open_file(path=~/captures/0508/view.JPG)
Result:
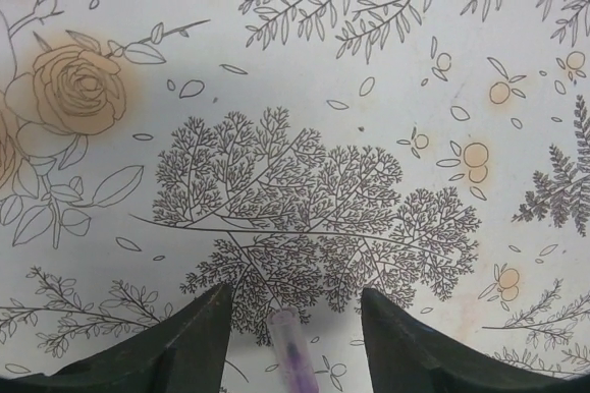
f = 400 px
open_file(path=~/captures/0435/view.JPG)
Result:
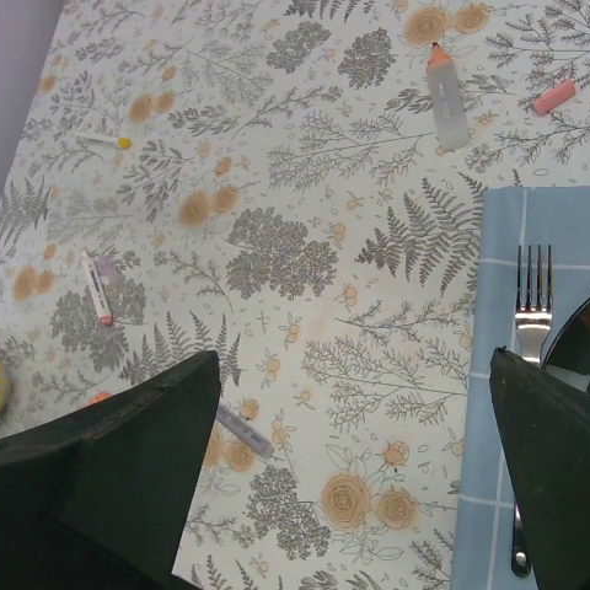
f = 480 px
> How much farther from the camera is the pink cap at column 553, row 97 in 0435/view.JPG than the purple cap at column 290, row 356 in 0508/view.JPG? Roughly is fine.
8 inches
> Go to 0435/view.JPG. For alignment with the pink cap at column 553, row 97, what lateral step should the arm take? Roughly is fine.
6 inches to the right
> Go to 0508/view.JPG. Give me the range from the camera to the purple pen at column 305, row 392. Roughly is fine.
6 inches
